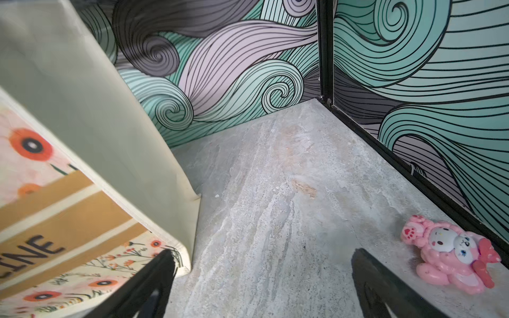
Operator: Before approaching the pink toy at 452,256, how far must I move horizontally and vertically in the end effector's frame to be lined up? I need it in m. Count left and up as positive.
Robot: (-0.186, -0.070)
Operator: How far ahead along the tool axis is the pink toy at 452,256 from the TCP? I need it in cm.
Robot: 5.3
